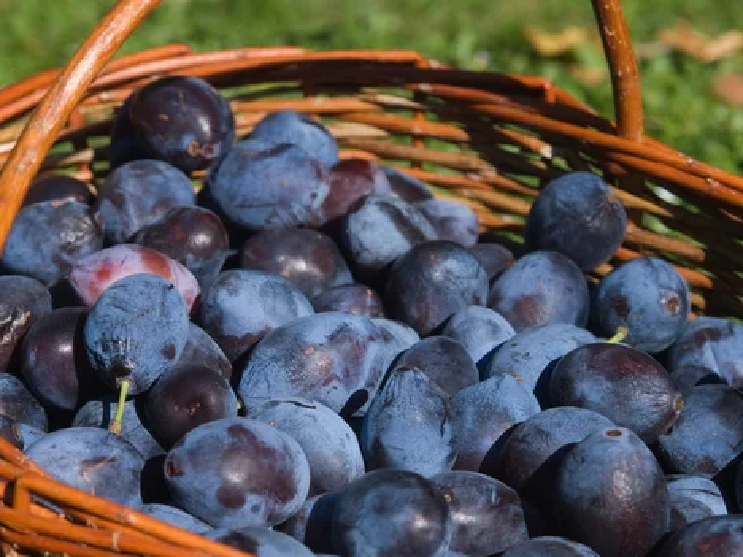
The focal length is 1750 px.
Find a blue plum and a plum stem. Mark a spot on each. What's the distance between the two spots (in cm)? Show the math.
Blue plum: at (237, 473), depth ≈ 47.3 cm
Plum stem: at (119, 410), depth ≈ 50.7 cm
Gap in the image plane ≈ 4.0 cm
Depth gap = 50.7 - 47.3 = 3.4 cm
Distance = sqrt(gap in the image plane^2 + depth gap^2) = sqrt(4.0^2 + 3.4^2) = 5.2 cm
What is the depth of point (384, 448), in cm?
51.0
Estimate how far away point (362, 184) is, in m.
0.65
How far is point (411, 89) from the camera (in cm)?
68.6
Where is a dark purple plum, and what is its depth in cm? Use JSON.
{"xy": [318, 362], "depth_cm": 53.1}
